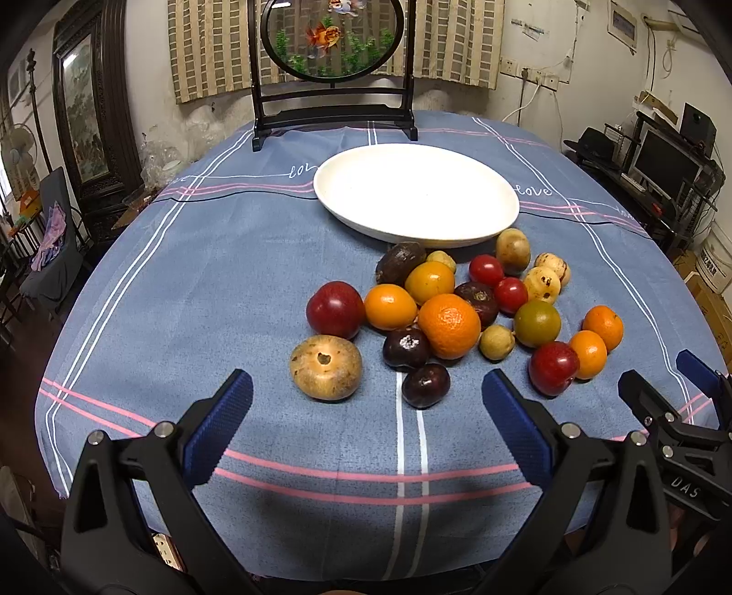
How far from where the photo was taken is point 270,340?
0.20m

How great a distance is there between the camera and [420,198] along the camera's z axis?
13.48 inches

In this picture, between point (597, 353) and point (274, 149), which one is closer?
point (597, 353)

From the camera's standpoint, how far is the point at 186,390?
17.0cm

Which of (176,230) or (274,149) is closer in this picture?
(176,230)

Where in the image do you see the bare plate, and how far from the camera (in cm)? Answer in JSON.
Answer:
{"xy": [416, 195], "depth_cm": 34.8}

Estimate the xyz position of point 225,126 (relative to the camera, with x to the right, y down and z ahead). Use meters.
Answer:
(-0.682, -0.797, 1.072)

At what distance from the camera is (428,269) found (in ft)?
0.69

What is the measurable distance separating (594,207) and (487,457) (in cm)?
47.1

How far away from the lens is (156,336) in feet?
0.66

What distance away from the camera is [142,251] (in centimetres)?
27.6

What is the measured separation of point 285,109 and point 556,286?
128.4 centimetres

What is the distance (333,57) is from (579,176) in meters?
0.60

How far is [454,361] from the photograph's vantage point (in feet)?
0.64

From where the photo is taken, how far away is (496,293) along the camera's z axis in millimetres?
217

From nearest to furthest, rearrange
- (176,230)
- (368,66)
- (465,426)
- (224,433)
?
(224,433) → (465,426) → (176,230) → (368,66)

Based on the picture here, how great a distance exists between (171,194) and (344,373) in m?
0.41

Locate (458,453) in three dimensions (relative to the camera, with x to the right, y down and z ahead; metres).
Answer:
(0.055, 0.097, 0.141)

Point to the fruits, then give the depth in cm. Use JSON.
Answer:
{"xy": [449, 325], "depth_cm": 17.2}
